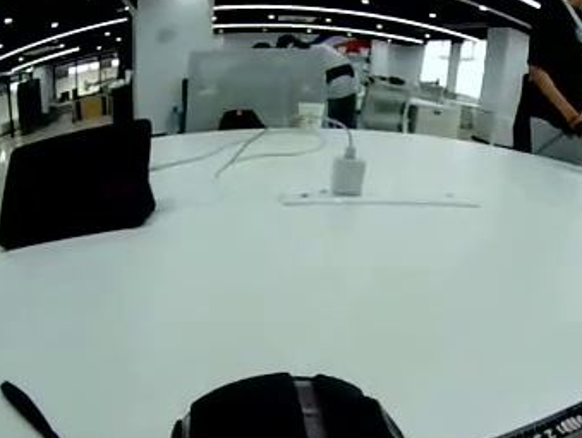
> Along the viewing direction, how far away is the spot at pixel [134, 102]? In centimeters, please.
~449.1 cm
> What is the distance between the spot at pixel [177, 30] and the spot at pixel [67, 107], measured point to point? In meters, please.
~1.928 m
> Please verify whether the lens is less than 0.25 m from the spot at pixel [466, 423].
yes
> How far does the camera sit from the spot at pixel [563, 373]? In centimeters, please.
~19.8 cm
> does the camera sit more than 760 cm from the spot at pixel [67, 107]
no
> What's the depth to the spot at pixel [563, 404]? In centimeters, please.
~17.1 cm
